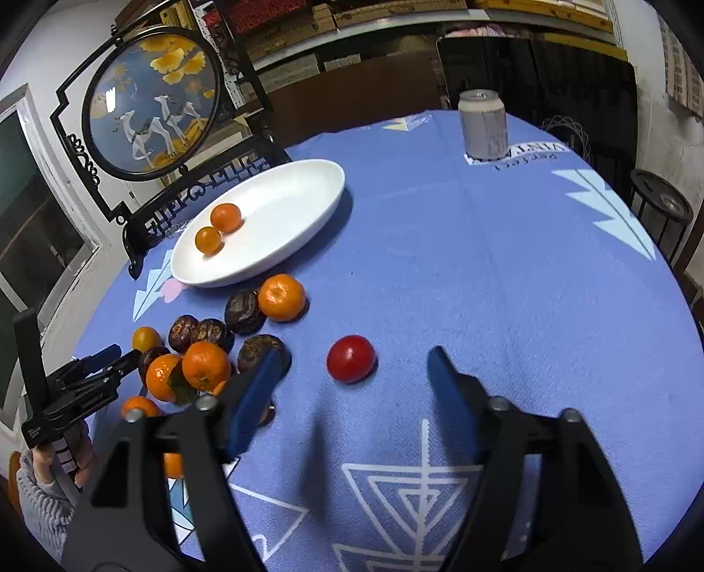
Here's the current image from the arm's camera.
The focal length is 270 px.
farther from camera: the worktop at <484, 264> or the framed round screen at <152, 119>?
Options: the worktop | the framed round screen
Answer:
the framed round screen
How far into the scene is the can at <483, 126>, counting from the camera?
Options: 12.7 centimetres | 26.9 centimetres | 6.0 centimetres | 56.7 centimetres
Answer:
26.9 centimetres
Which of the lone tomato at <350, 358> and the white dish at <299, 210> is at the front, depth-wise?
Options: the lone tomato | the white dish
Answer:
the lone tomato
What margin of depth does pixel <546, 219> have over pixel <464, 494>?
Options: 20.9 centimetres | 10.4 centimetres
Answer:
10.4 centimetres
Give the depth of pixel <409, 177> relative to the camera.
Options: 32.3 centimetres | 77.8 centimetres | 50.1 centimetres | 120.6 centimetres
Answer:
32.3 centimetres
What's the camera depth reading for pixel <204, 247>?
Options: 30.8 centimetres | 20.8 centimetres | 45.7 centimetres
Answer:
30.8 centimetres
Is pixel <265, 116> nearer to the camera than pixel <511, 242>, or the other way round?
Options: pixel <511, 242> | pixel <265, 116>
Answer:
pixel <511, 242>
How far back from the lens is pixel <531, 84>?
Options: 96.5 centimetres | 138.7 centimetres | 286.4 centimetres | 199.3 centimetres
Answer:
138.7 centimetres
